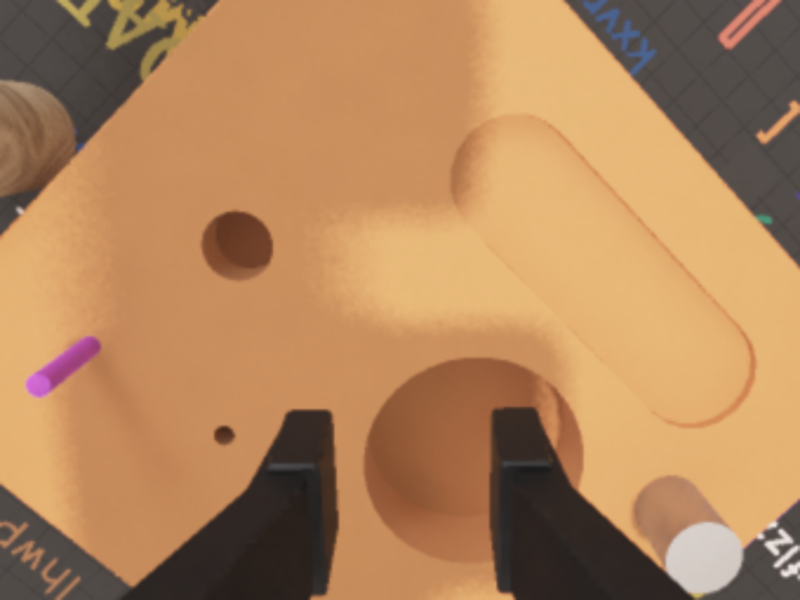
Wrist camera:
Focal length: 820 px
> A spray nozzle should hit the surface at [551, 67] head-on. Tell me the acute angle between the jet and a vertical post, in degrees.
0°
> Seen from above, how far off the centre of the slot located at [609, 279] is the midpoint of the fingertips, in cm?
5 cm
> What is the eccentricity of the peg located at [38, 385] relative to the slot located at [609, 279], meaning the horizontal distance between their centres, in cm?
11 cm
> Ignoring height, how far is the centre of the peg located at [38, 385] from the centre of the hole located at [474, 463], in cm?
8 cm
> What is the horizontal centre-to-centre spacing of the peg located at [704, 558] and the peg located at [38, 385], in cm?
13 cm
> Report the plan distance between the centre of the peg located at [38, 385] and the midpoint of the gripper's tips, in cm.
7 cm
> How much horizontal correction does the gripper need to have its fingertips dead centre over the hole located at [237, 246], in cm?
4 cm
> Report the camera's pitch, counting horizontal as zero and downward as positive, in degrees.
77°
